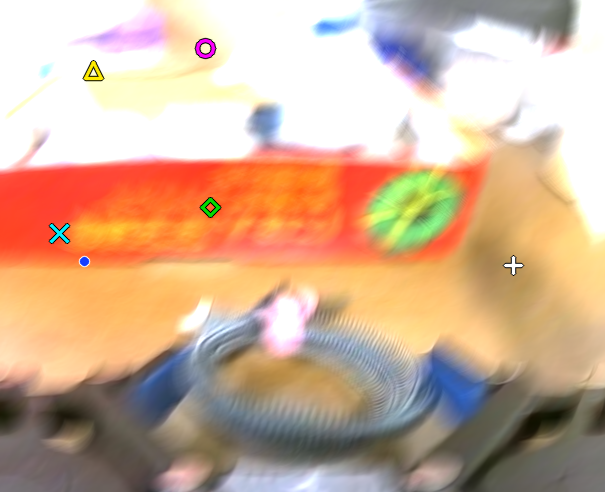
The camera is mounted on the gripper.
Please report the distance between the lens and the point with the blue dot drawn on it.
Roughly 0.238 metres
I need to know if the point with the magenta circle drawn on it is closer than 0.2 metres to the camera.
Nope
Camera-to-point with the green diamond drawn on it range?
Roughly 0.223 metres
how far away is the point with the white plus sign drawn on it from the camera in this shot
Roughly 0.264 metres
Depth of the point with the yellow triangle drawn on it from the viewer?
Roughly 0.368 metres
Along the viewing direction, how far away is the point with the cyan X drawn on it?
Roughly 0.223 metres
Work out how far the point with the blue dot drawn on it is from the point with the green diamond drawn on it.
Roughly 0.092 metres
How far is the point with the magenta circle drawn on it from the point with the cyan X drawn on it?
Roughly 0.341 metres
